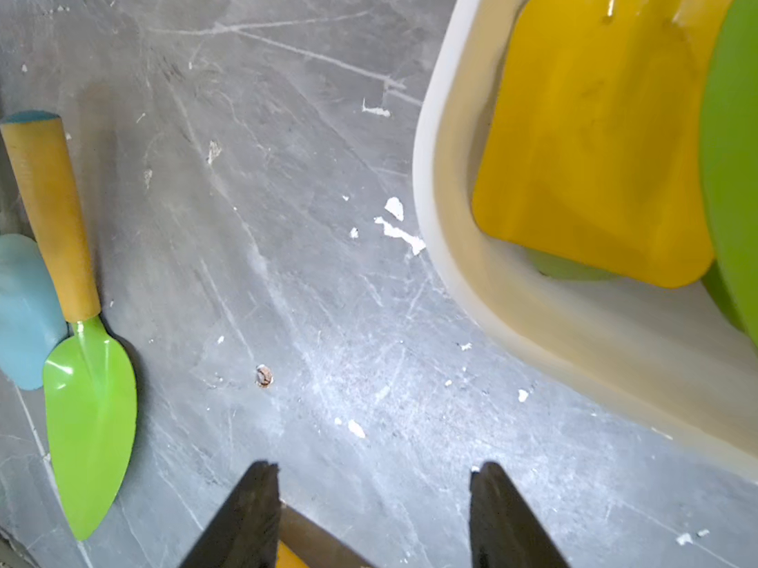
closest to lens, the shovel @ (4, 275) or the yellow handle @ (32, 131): the yellow handle
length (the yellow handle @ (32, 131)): 104 millimeters
